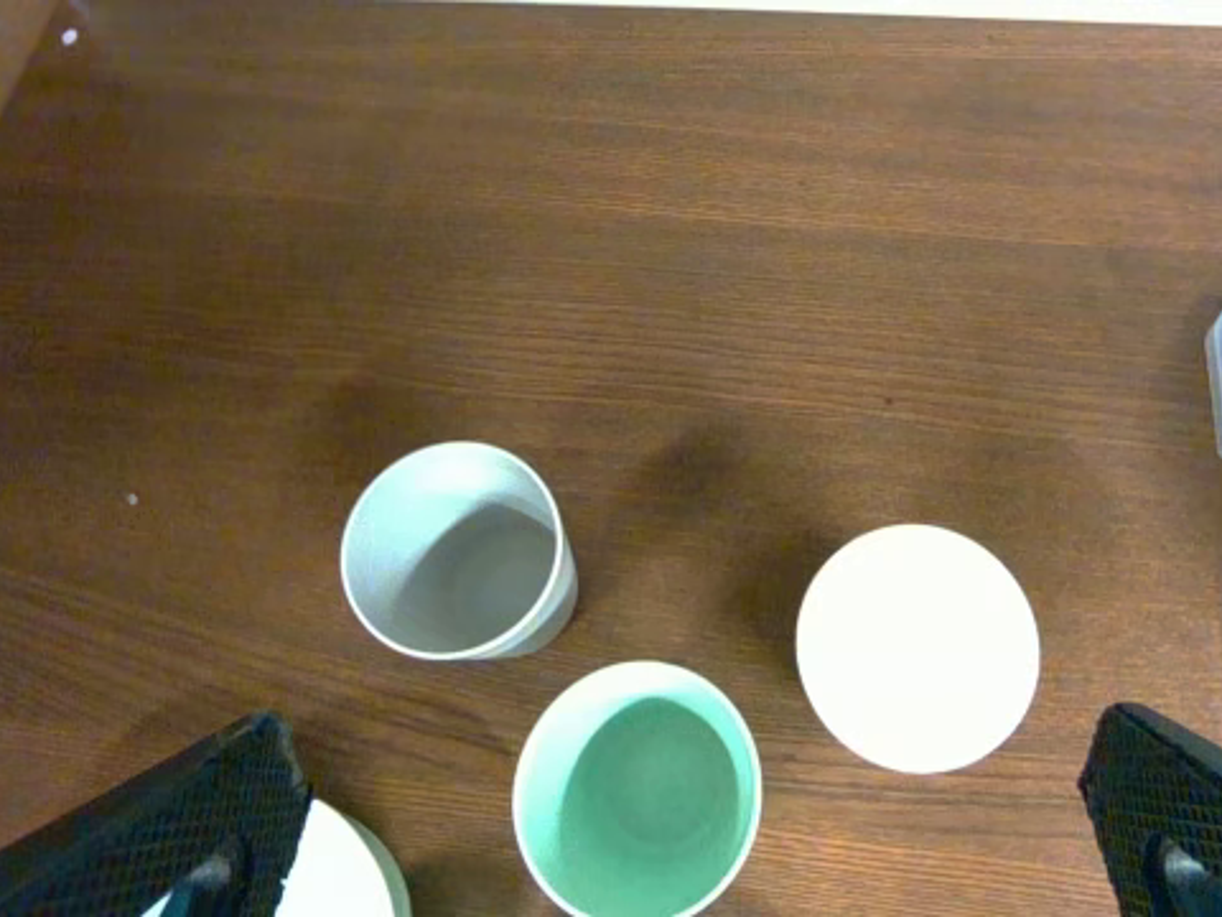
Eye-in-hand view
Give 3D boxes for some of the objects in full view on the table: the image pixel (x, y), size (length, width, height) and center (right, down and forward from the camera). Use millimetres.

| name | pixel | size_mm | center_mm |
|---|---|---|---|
| white cup | [454, 551] | [82, 73, 87] | [-46, 43, 334] |

